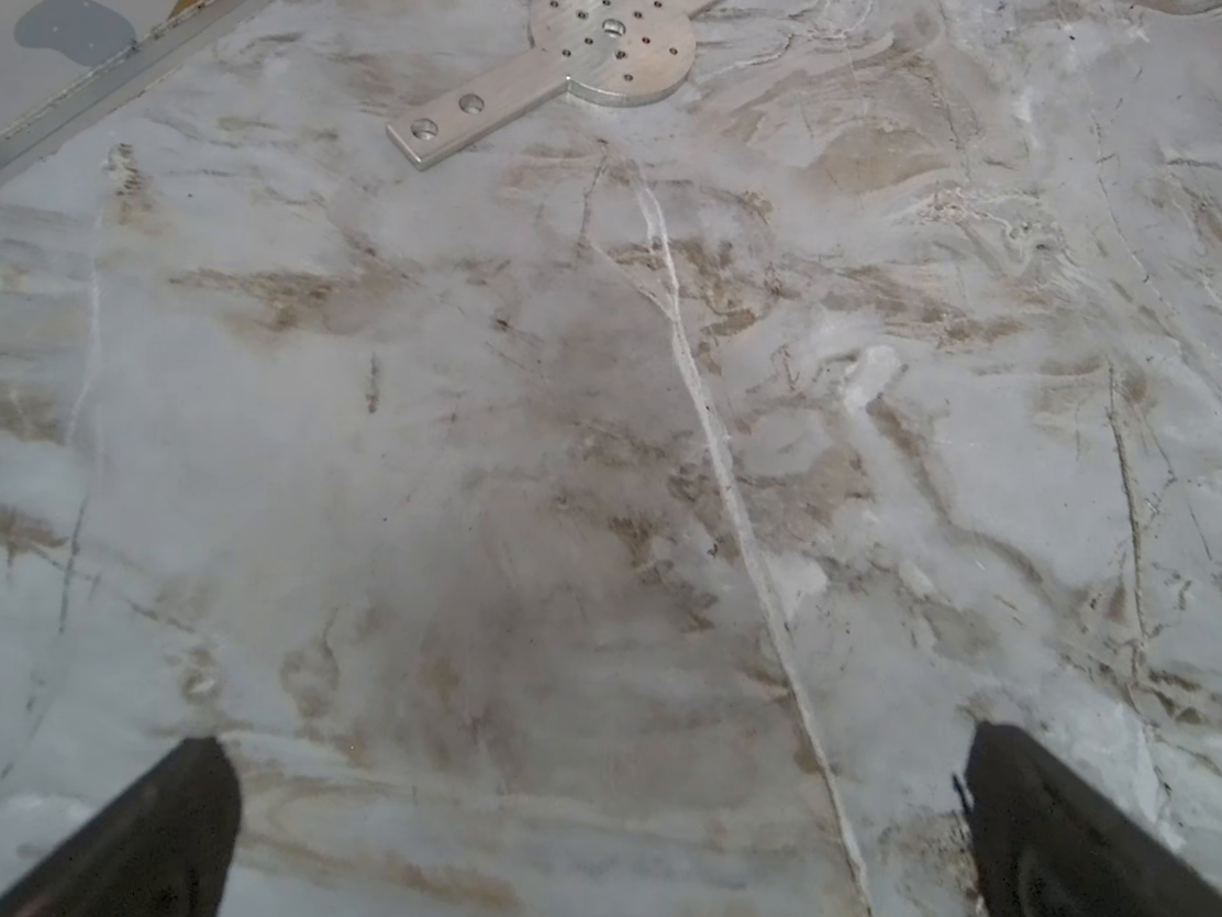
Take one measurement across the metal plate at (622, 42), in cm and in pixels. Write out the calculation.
Physical size ≈ 6.6 cm
Edge pixels: (530, 29), (696, 47)
Size in the image = sqrt((696 - 530)^2 + (47 - 29)^2) = 167 px
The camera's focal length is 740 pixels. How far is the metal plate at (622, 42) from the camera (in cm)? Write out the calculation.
Depth = focal length * physical size / size in the image = 740 * 6.6 / 167 = 29.2 cm
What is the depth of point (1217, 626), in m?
0.230
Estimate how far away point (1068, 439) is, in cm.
25.1
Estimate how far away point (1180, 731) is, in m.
0.213
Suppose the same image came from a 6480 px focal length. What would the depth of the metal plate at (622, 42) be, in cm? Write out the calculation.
Depth = focal length * physical size / size in the image = 6480 * 6.6 / 167 = 256.1 cm
